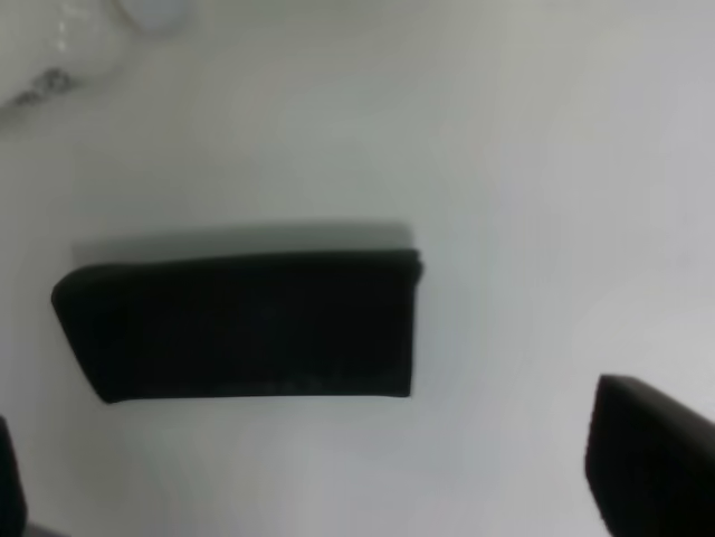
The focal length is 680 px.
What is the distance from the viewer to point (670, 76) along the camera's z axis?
1.023ft

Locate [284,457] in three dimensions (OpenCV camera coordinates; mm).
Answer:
(-45, 98, 387)

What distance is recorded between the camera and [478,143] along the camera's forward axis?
333 mm

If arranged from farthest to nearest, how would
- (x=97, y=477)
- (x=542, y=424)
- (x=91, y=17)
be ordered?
(x=97, y=477) → (x=542, y=424) → (x=91, y=17)

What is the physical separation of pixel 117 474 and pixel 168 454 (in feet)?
0.115

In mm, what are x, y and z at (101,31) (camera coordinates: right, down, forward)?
(-121, -115, 317)

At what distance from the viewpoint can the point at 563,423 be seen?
35.7cm

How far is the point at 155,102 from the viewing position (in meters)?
0.356

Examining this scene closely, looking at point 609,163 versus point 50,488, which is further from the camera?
point 50,488

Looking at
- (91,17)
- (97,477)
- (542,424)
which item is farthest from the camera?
(97,477)

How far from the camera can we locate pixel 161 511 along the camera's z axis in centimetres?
40.6

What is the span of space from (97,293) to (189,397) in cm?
7.2

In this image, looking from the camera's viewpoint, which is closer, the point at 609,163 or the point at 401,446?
the point at 609,163

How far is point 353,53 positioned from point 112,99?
0.425ft

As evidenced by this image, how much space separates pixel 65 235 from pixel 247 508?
0.605 ft

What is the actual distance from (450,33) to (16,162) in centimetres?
24.2

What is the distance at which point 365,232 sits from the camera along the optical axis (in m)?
0.352

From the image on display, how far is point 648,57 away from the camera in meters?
0.311

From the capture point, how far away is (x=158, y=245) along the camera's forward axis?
0.373 metres

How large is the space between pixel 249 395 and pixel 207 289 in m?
0.060

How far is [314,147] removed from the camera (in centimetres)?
34.7

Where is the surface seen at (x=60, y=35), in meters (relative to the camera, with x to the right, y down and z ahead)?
(-0.139, -0.114, 0.317)

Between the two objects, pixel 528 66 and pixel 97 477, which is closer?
pixel 528 66
